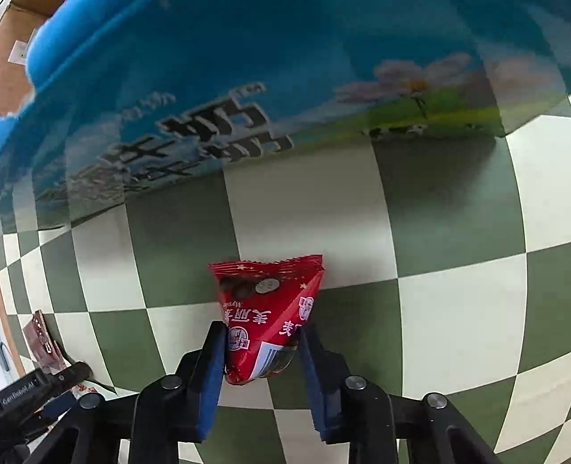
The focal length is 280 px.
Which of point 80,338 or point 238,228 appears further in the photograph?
point 80,338

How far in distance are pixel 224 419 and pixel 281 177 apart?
16.4 centimetres

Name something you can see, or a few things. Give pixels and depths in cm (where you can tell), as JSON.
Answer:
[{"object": "blue printed snack box", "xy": [247, 68]}, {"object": "dark red packet", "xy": [42, 336], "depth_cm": 21.3}, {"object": "small red triangular snack bag", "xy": [267, 314], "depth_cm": 10.9}]

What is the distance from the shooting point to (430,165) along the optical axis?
0.120m

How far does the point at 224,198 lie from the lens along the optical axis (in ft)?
0.484

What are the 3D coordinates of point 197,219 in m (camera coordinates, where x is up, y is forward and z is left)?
(0.008, 0.153, 0.051)

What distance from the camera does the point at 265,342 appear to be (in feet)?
0.340

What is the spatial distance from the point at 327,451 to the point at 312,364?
0.112 metres

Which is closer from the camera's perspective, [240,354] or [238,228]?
[240,354]

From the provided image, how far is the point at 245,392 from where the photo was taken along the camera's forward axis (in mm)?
151

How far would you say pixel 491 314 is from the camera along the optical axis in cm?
11.3

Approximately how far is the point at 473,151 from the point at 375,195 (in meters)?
0.061

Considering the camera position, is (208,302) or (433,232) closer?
(433,232)

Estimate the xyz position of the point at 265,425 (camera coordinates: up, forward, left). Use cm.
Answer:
(-12.8, 14.9, 1.1)

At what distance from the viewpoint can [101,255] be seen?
0.177 m

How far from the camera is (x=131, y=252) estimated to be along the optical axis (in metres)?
0.168

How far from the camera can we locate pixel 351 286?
133mm

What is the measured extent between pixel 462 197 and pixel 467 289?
1.83 inches
